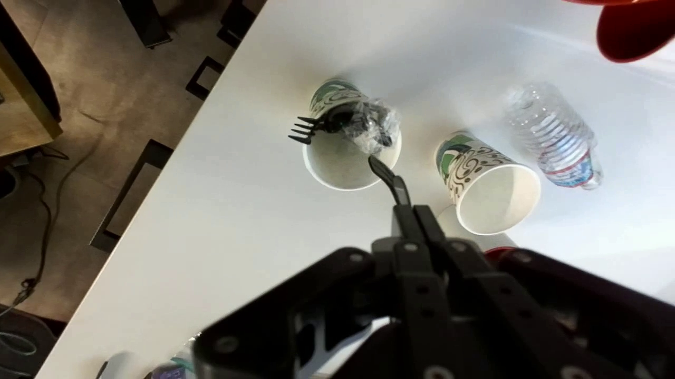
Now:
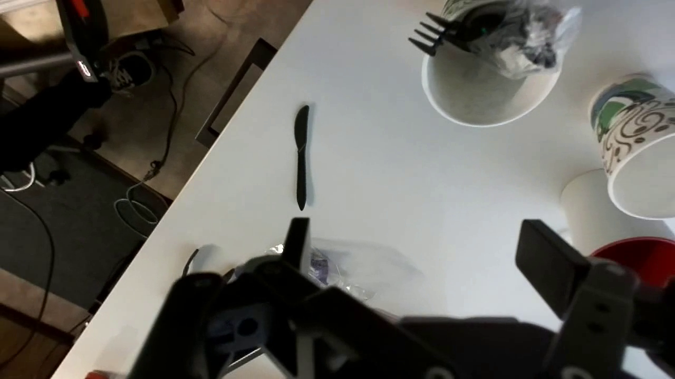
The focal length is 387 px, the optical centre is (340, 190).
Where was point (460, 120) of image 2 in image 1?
[340, 187]
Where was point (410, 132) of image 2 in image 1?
[304, 201]
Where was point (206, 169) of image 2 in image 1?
[111, 273]
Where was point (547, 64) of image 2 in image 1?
[386, 145]
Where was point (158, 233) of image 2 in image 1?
[56, 356]
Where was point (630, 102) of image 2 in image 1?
[457, 153]
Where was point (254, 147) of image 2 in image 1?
[160, 240]
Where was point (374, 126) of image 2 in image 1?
[273, 201]
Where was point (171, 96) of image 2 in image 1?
[42, 203]
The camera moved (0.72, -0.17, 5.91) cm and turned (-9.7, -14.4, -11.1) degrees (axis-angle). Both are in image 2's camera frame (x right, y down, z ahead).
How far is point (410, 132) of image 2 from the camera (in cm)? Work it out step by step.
Same point in image 1: (304, 201)
Lens distortion: small
Corrected for the turn = (304, 201) rotated by (9.7, 14.4, 11.1) degrees = (407, 137)
Shift in y = 137 - 132 = 5 px, too small to triangulate
Depth by eye: about 43.5 cm
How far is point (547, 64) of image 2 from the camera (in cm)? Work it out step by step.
Same point in image 1: (386, 145)
Lens distortion: small
Corrected for the turn = (386, 145) rotated by (9.7, 14.4, 11.1) degrees = (509, 92)
Shift in x = 509 - 547 = -38 px
Pixels from centre = 509 - 340 = 169 px
Depth = (focal length * move right - pixels from centre * move ahead) / shift = (387 * 0.72 - 169 * 5.91) / (-38) = (278.64 - 998.79) / (-38) = -720.15 / (-38) = 19.0 cm
